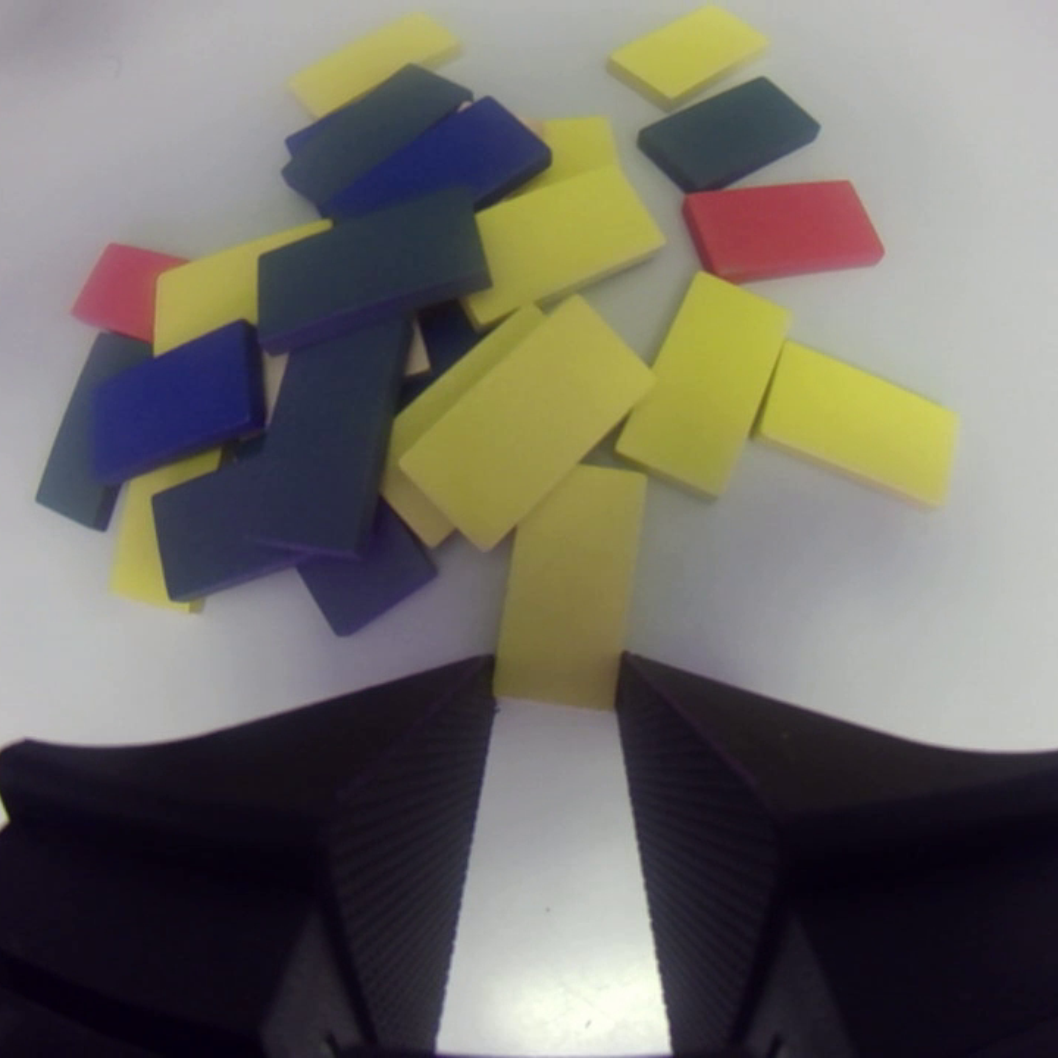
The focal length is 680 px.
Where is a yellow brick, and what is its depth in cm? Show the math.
Pixel: (560, 391)
Edges: (439, 508), (618, 336)
Apparent size = sqrt((618 - 439)**2 + (508 - 336)**2) = 248 px
True size ~ 4.2 cm
Distance = focal length * true size / apparent size = 680 * 4.2 / 248 = 11.5 cm
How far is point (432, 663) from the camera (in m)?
0.115
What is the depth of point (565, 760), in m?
0.112
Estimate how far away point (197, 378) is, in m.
0.111
